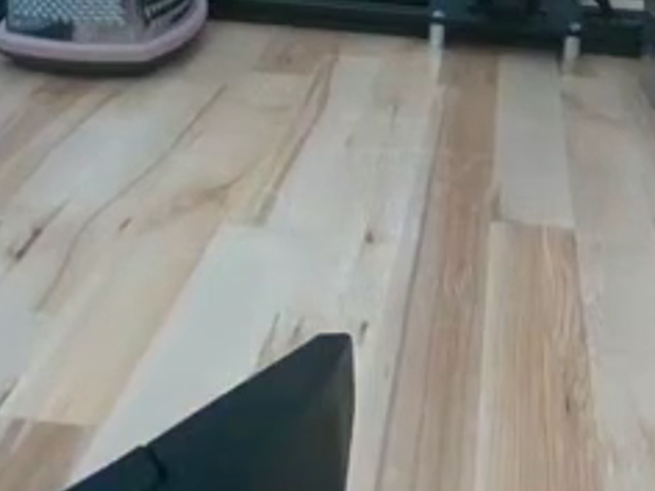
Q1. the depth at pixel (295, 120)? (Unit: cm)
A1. 57.3 centimeters.

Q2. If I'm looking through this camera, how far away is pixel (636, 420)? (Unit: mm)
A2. 329 millimeters.

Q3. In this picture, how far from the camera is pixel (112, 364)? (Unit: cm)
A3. About 36.4 centimeters.

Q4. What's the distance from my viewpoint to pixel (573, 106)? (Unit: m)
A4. About 0.601 meters.

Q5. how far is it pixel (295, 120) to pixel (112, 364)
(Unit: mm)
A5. I get 250 millimeters.

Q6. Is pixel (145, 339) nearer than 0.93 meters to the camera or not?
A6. yes

